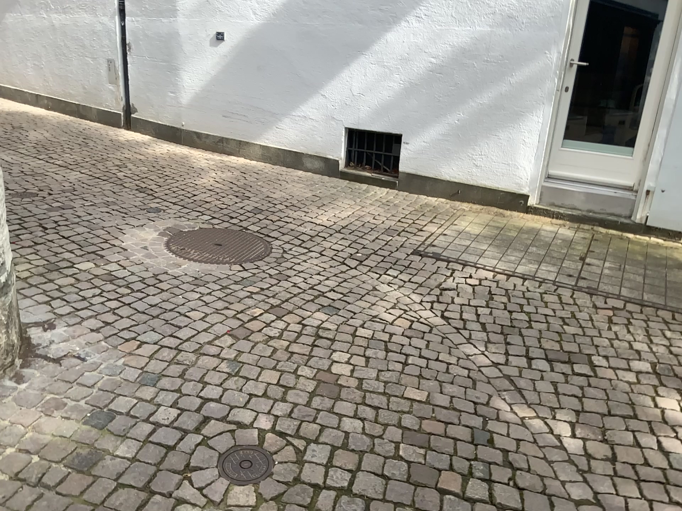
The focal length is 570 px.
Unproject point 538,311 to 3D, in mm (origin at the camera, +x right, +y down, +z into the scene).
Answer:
(1177, 323, 3291)

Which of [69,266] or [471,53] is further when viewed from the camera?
[471,53]

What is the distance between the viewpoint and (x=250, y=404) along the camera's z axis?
90.0 inches

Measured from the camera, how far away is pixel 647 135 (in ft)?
14.0

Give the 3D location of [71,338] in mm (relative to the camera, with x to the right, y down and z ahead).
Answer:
(-1207, 377, 2598)

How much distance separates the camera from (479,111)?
480 cm

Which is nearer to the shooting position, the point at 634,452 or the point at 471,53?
the point at 634,452

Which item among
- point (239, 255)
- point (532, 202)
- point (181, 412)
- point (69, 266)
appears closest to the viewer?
point (181, 412)

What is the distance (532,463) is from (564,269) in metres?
2.02

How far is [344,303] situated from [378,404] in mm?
963

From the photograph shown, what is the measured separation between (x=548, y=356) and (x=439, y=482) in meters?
1.15

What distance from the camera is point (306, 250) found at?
13.1ft

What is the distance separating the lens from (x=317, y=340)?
2811 mm

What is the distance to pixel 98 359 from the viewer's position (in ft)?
8.09

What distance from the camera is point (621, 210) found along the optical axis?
15.3ft

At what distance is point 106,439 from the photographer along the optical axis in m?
2.02

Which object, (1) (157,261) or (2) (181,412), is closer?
(2) (181,412)

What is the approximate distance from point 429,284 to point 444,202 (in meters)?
1.60

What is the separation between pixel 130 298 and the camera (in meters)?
3.04

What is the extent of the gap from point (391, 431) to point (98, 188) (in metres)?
3.68

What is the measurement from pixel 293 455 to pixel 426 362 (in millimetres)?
921

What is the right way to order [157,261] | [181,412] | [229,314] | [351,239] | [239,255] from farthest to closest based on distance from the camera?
[351,239] > [239,255] > [157,261] > [229,314] > [181,412]

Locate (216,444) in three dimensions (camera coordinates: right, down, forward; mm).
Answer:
(-433, 684, 2053)
